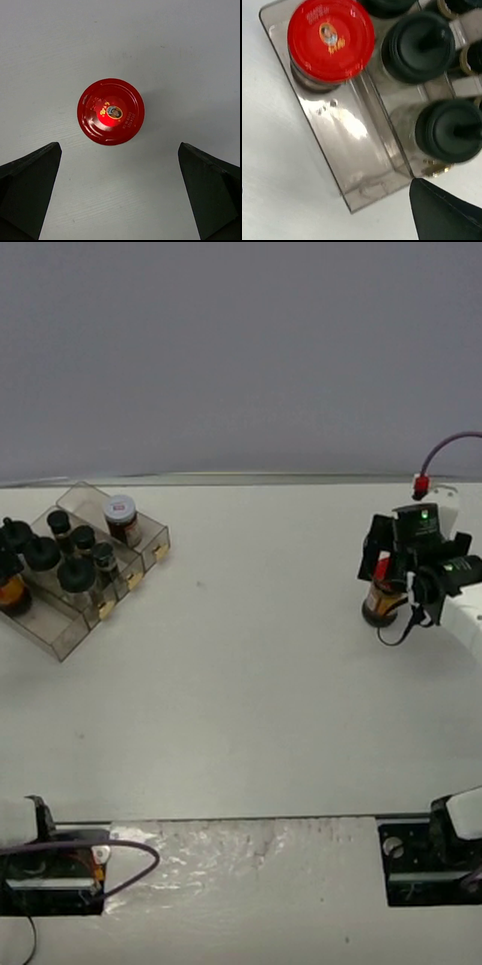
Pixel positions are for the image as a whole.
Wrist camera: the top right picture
tool tip to the red-lidded jar seen at <330, 27> along axis = 120 millimetres
